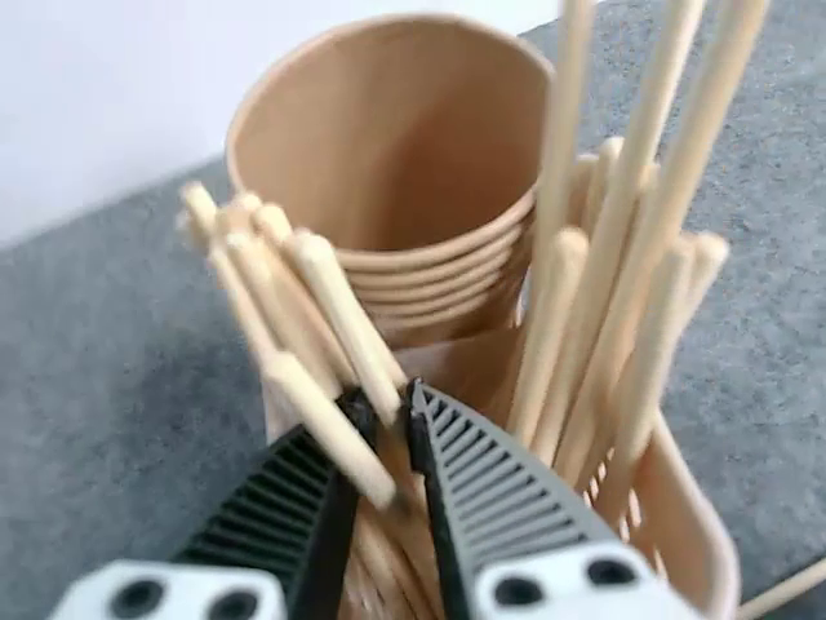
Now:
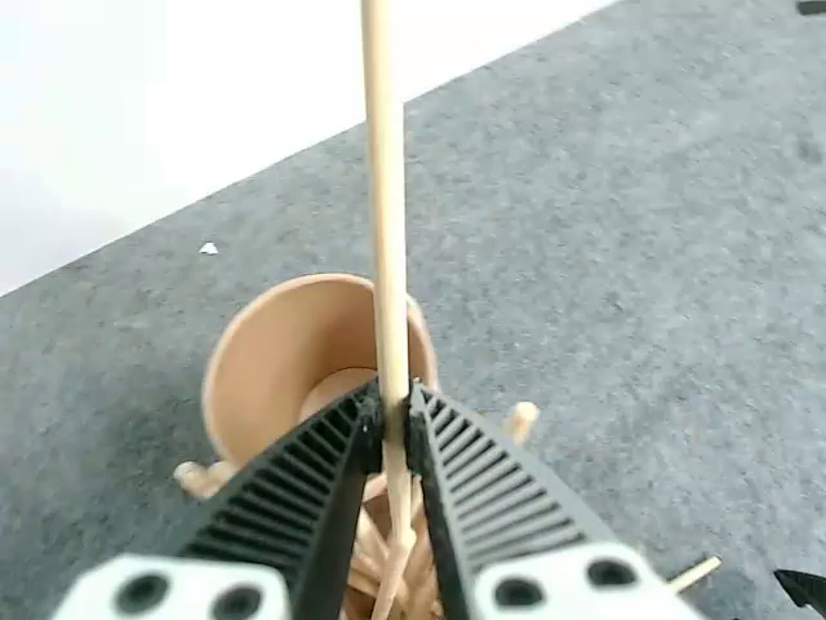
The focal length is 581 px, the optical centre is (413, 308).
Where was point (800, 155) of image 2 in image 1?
out of view
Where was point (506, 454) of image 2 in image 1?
on the gripper
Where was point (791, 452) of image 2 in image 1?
out of view
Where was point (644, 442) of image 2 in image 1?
[799, 370]
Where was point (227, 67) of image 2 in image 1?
out of view
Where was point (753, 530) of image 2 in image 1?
out of view
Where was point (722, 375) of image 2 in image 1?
out of view
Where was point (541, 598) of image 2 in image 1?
on the gripper
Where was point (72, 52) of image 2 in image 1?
out of view
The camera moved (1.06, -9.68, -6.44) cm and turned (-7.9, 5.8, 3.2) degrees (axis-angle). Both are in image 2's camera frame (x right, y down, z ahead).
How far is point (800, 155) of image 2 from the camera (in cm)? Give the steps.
Same point in image 1: out of view, so can't triangulate
Depth by eye ~ 43.1 cm
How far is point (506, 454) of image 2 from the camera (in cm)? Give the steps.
Same point in image 1: it moves with the camera, so can't triangulate
Depth by eye ~ 10.5 cm
